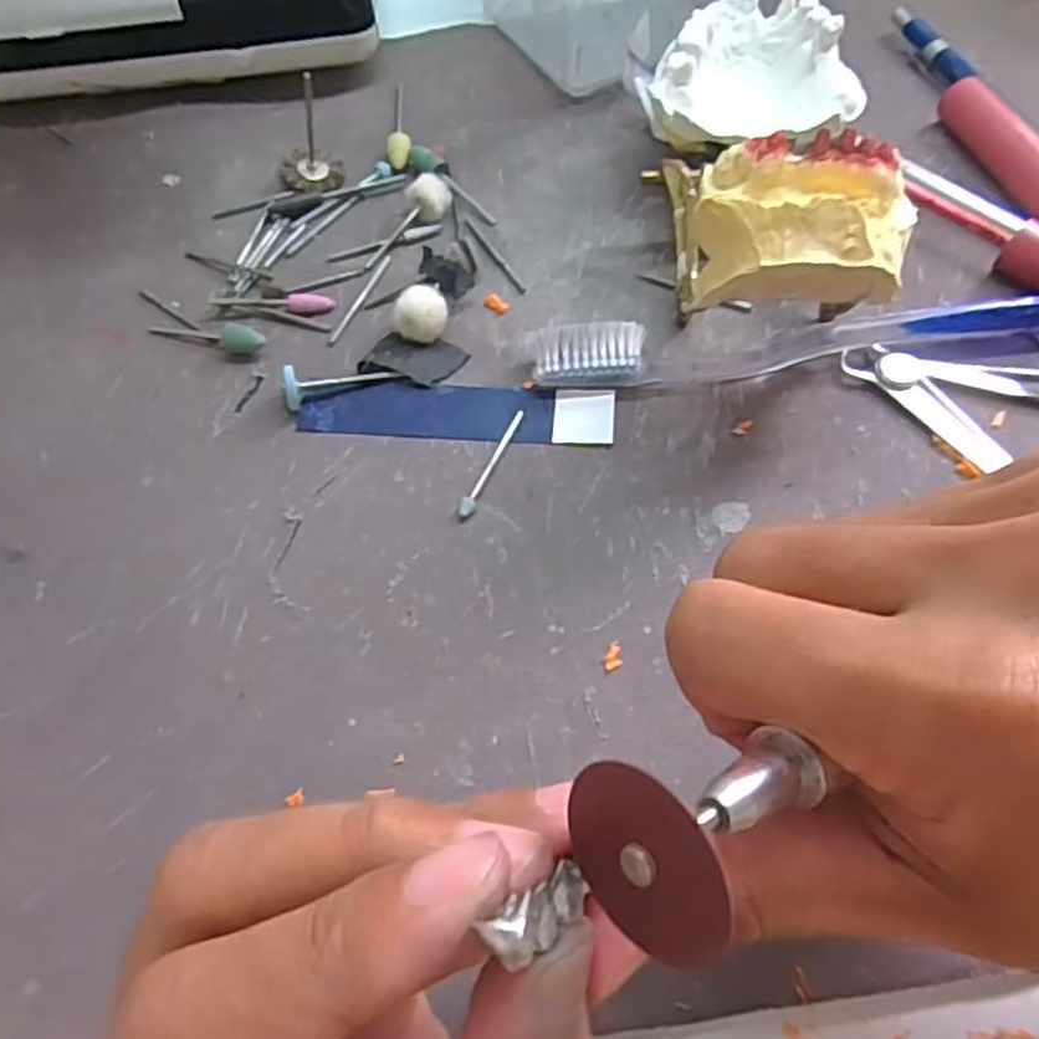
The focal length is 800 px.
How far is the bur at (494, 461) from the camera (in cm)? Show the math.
Opposite edges: (518, 410), (459, 521)
Actual span ~ 4.0 cm
Span in pixels = sqrt((518 - 459)**2 + (521 - 410)**2) = 126 px
Depth = focal length * actual span / span in pixels = 800 * 4.0 / 126 = 25.4 cm
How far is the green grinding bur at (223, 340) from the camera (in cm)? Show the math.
Opposite edges: (150, 327), (257, 355)
Actual span ~ 3.9 cm
Span in pixels = sqrt((257 - 150)**2 + (355 - 327)**2) = 111 px
Depth = focal length * actual span / span in pixels = 800 * 3.9 / 111 = 28.1 cm
